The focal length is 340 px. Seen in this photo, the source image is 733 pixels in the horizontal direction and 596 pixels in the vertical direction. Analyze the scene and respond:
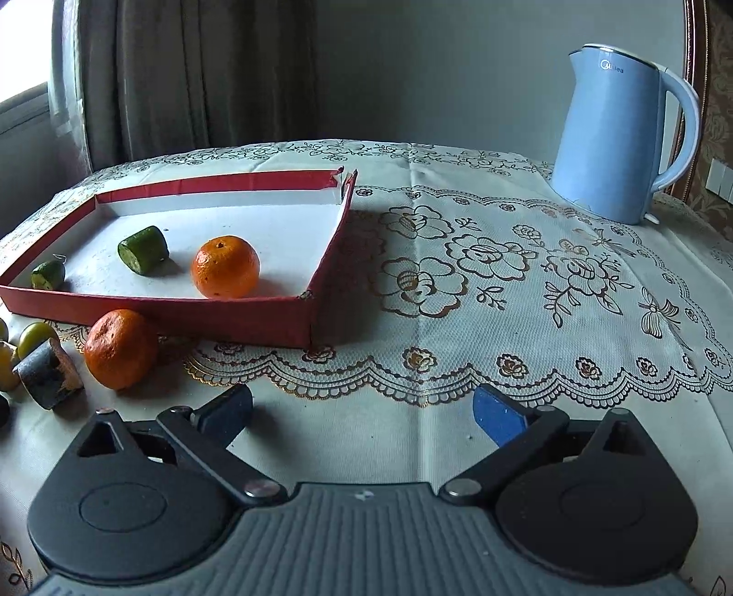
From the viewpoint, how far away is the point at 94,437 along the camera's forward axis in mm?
65

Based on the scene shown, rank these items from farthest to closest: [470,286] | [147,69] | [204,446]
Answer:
[147,69]
[470,286]
[204,446]

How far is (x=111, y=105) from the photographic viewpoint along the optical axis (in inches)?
20.55

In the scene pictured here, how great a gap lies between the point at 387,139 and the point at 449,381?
107.6 centimetres

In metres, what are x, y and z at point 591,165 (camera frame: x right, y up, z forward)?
(0.281, 0.172, 0.328)

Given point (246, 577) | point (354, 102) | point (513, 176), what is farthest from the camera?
point (354, 102)

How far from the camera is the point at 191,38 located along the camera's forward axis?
594mm

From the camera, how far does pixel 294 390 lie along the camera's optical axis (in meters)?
0.15

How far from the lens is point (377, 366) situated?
0.17m

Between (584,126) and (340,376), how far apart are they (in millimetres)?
417

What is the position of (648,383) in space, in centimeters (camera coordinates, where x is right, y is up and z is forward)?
(17.3, -4.7, 15.0)

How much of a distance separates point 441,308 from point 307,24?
1.25 metres

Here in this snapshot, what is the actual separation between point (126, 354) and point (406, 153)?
467mm

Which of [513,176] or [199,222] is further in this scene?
[513,176]

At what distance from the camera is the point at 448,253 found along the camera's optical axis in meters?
0.25

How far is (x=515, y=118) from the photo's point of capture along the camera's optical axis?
0.81 meters

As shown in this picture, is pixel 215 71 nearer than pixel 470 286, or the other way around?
pixel 470 286

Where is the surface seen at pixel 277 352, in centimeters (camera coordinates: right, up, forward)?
(-4.5, -2.4, 17.4)

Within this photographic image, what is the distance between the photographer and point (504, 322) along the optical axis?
0.19 meters

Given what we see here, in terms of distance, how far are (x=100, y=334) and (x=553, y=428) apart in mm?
194

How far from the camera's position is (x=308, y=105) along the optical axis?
110.1cm

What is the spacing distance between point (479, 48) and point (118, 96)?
958mm

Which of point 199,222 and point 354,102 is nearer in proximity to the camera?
point 199,222
